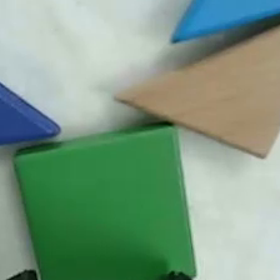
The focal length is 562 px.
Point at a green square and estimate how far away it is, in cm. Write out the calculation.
Pixel: (104, 207)
Endpoints: (28, 225), (187, 199)
Size in the image = √((187 - 28)² + (225 - 199)²) = 161 px
Physical size ≈ 3.5 cm
Distance from the camera = focal length · physical size / size in the image = 562 · 3.5 / 161 = 12.2 cm
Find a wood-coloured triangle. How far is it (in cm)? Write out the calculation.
Pixel: (242, 86)
Endpoints: (230, 46), (271, 147)
Size in the image = √((271 - 230)² + (147 - 46)²) = 109 px
Physical size ≈ 2.2 cm
Distance from the camera = focal length · physical size / size in the image = 562 · 2.2 / 109 = 11.3 cm
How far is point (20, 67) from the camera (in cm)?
12.3
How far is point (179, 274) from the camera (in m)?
0.124
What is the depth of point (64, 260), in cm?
12.7
